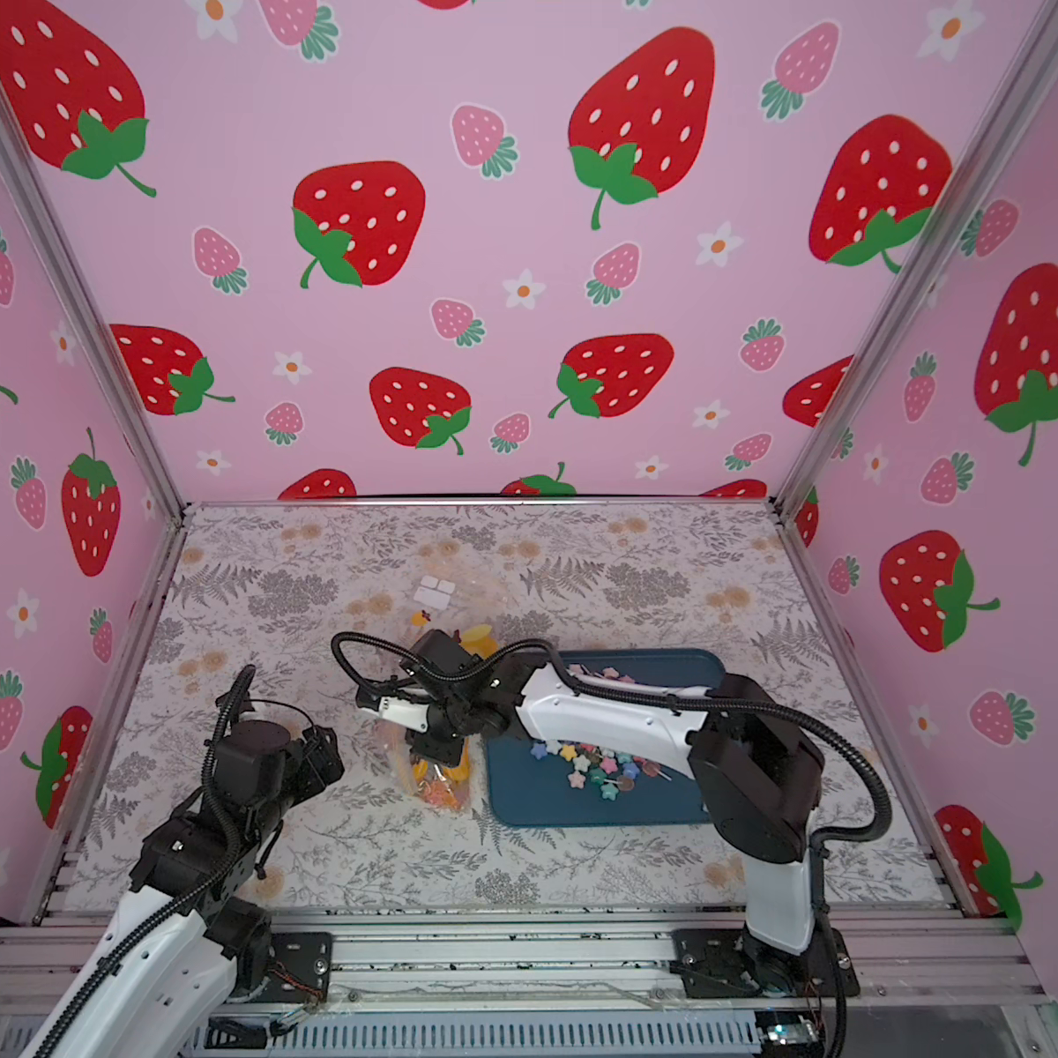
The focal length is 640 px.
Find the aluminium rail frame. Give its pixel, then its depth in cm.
(386, 964), 77.2 cm
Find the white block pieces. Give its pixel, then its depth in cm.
(431, 591), 106.7 cm
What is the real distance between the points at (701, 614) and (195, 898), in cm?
86.9
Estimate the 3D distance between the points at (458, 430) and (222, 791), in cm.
77.0
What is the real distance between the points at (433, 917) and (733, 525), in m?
0.868
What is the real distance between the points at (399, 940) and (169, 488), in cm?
87.6
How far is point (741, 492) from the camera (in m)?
1.289
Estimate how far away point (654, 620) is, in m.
1.079
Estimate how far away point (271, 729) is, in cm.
64.2
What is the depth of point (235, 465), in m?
1.216
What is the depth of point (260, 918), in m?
0.674
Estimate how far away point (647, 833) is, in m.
0.856
